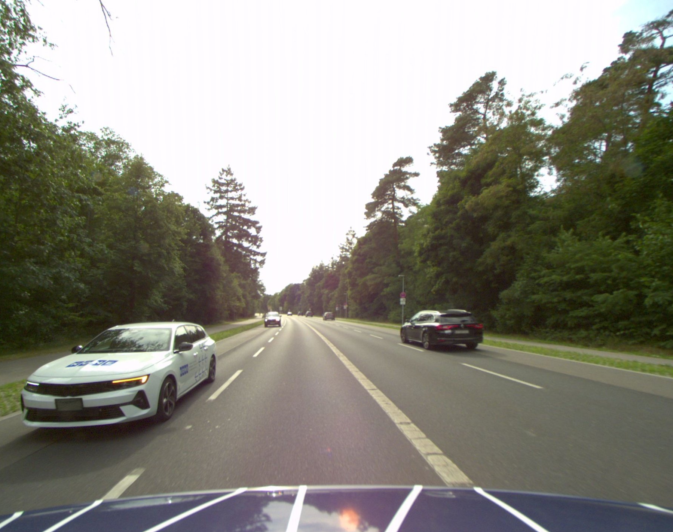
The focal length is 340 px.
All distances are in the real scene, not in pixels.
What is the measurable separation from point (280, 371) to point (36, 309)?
17.2 metres

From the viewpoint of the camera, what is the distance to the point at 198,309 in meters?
39.0

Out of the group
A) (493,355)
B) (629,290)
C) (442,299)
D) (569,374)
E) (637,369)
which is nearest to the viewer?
(569,374)

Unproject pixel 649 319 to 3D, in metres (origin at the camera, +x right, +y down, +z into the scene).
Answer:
(12.24, 2.24, 14.62)

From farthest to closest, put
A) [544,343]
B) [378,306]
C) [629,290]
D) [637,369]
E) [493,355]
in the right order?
1. [378,306]
2. [544,343]
3. [629,290]
4. [493,355]
5. [637,369]

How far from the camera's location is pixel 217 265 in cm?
3542

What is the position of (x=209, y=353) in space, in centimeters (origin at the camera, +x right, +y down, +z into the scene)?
(-283, 192, 704)

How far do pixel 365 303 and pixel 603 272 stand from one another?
44.7 metres

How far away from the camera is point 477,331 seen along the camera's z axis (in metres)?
10.3

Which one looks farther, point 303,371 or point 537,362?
point 537,362

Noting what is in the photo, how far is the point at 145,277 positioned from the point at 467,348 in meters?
18.7

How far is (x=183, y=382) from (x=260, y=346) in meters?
11.1

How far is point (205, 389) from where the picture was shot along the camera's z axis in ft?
22.9

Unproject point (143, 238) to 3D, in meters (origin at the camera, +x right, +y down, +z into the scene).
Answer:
(-13.13, -1.82, 22.33)

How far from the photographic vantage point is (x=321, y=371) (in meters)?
8.93

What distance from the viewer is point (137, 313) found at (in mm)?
21040

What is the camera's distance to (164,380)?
4533 millimetres

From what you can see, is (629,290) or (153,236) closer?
(629,290)

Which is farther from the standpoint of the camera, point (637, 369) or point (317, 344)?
point (317, 344)

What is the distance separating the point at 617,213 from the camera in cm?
1757

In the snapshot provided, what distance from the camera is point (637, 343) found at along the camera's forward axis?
584 inches

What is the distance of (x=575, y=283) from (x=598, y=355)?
6741 mm

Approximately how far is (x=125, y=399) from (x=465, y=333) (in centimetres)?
919
